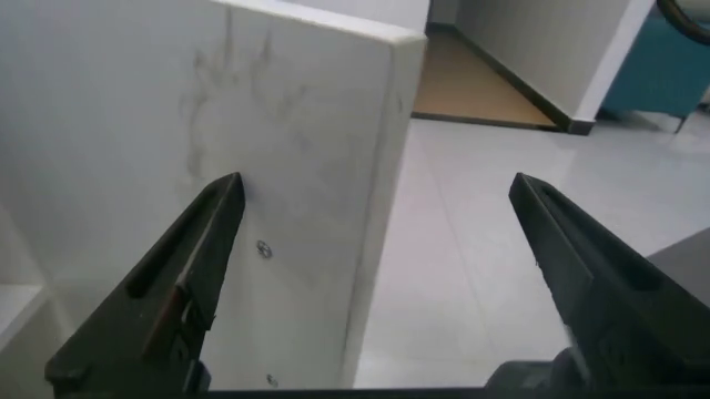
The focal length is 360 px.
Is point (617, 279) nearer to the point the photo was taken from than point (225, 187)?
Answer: yep
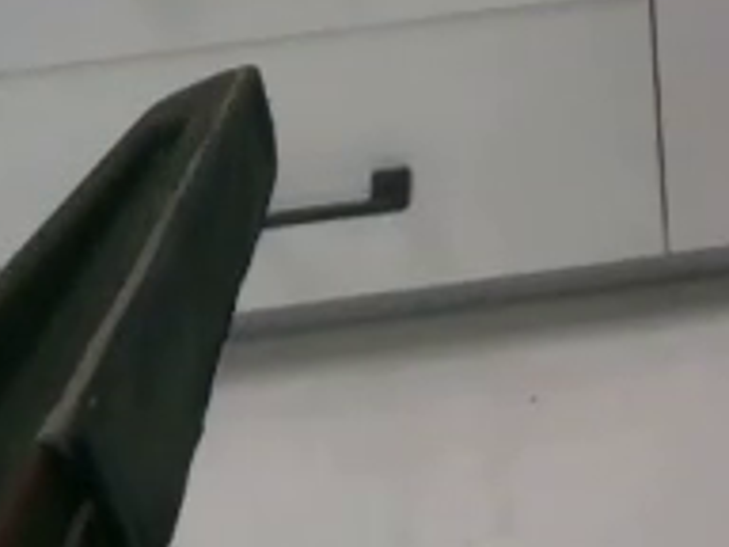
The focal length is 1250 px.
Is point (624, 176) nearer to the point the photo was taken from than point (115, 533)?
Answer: nope
